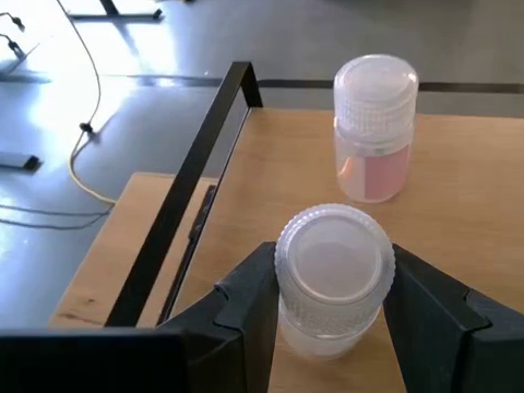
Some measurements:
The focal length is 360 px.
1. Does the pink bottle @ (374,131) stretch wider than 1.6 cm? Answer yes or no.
Yes.
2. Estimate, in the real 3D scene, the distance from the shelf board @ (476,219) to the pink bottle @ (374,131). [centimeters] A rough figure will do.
It comes to 7 cm.
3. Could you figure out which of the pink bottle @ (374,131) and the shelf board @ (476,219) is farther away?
The shelf board, by depth.
